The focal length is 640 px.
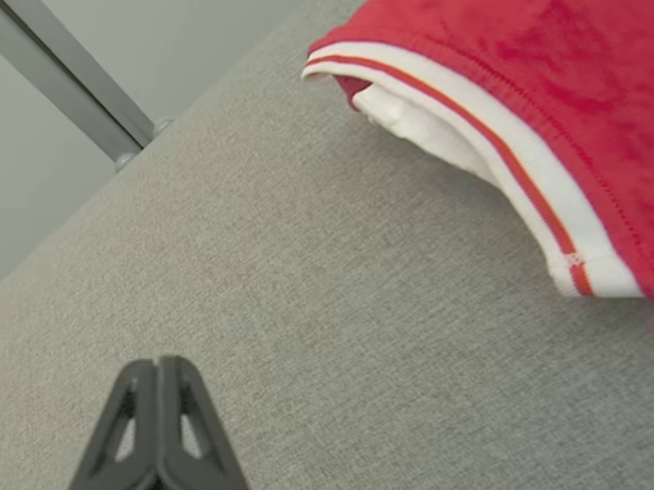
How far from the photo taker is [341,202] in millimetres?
302

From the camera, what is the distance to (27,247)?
0.835 metres

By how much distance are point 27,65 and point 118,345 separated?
0.549 metres

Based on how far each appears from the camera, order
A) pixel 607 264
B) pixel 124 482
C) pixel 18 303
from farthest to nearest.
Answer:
pixel 18 303 > pixel 607 264 > pixel 124 482

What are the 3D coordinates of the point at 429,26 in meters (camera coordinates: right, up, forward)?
(0.033, 0.075, 0.251)

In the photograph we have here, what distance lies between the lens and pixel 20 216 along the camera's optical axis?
32.17 inches

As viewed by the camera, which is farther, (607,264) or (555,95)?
(555,95)

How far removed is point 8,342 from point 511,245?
0.314 m

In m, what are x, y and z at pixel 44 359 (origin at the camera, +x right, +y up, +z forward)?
(-0.164, -0.067, 0.353)

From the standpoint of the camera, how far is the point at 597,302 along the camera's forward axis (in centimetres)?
22.1

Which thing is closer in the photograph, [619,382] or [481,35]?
[619,382]

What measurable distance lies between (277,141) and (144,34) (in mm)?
484

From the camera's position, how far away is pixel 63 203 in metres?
0.832

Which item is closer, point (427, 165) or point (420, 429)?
point (420, 429)

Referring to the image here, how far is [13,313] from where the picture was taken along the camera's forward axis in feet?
1.368

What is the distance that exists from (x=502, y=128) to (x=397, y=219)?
0.061 meters

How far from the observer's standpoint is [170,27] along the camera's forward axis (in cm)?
77.4

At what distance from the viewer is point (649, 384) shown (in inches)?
7.90

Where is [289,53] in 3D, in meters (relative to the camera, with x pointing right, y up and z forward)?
(-0.026, 0.120, 0.433)

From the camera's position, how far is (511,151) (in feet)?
0.741

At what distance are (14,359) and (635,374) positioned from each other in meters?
0.328

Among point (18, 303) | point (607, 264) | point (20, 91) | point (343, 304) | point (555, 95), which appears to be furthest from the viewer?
point (20, 91)

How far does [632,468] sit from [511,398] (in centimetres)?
3.6
